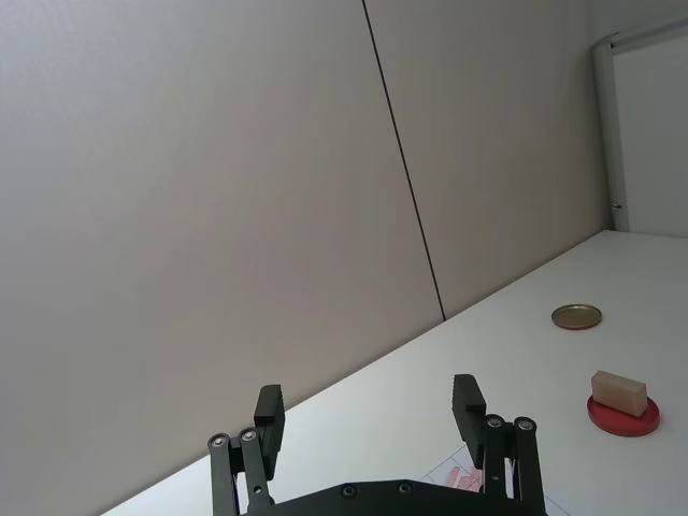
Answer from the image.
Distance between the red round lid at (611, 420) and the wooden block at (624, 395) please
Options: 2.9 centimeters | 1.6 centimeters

2.9 centimeters

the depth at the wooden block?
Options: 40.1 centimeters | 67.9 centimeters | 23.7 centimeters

40.1 centimeters

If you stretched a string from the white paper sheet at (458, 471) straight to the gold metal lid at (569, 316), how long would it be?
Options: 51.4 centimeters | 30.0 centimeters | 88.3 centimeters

30.0 centimeters

